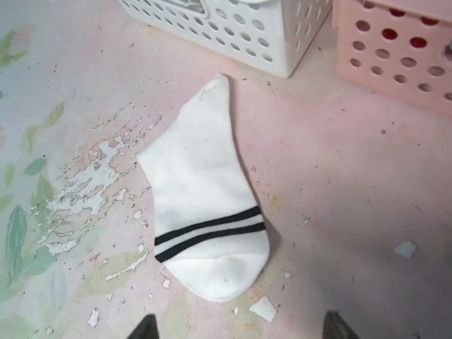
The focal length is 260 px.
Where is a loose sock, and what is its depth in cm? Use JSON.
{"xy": [204, 190], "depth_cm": 20.4}
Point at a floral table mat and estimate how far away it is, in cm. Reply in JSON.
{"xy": [422, 215], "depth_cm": 16.5}
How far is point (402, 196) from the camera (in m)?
0.171
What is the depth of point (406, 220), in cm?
16.6
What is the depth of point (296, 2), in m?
0.152
